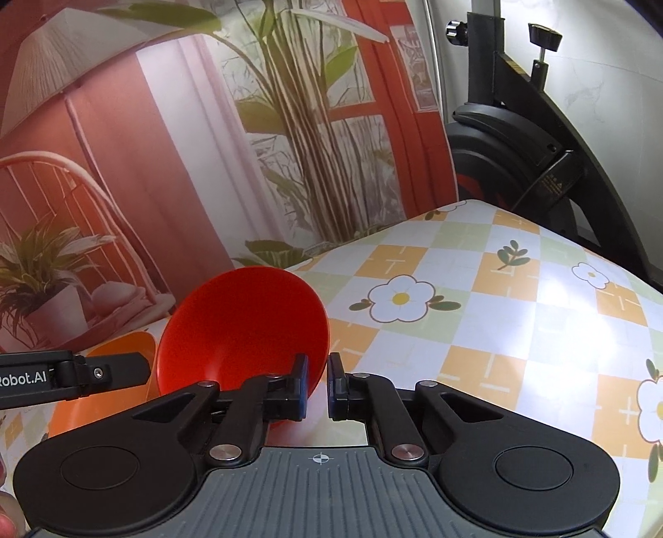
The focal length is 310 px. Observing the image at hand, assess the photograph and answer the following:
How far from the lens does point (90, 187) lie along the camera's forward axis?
32.0 cm

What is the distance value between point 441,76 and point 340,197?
568 mm

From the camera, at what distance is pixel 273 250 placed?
1.521 ft

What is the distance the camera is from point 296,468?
0.05 metres

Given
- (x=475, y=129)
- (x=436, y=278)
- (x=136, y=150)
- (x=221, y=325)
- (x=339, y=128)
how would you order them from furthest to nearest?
(x=475, y=129) → (x=339, y=128) → (x=136, y=150) → (x=436, y=278) → (x=221, y=325)

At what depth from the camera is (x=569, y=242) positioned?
0.24 m

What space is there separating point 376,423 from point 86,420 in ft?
1.03

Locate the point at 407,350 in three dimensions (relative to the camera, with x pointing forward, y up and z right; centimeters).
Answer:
(20.6, -4.3, 6.3)

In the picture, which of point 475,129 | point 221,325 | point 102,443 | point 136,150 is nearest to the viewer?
point 102,443

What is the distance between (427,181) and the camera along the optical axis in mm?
458

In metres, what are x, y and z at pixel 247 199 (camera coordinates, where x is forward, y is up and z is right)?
(0.416, 0.125, -0.097)

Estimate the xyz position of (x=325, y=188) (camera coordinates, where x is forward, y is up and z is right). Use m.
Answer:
(0.439, 0.147, 0.013)

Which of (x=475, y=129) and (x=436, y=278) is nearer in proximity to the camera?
(x=436, y=278)

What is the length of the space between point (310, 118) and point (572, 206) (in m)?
0.44

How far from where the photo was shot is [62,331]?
40.5cm

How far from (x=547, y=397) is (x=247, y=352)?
193 mm

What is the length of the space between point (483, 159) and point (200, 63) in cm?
49.5

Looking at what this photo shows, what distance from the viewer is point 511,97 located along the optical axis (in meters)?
0.36

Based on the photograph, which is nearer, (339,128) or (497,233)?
(497,233)

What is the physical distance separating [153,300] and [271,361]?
352 millimetres

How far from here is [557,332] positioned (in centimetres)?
16.8

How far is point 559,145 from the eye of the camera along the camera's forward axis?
1.063 ft

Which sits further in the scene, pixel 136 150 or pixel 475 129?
pixel 475 129
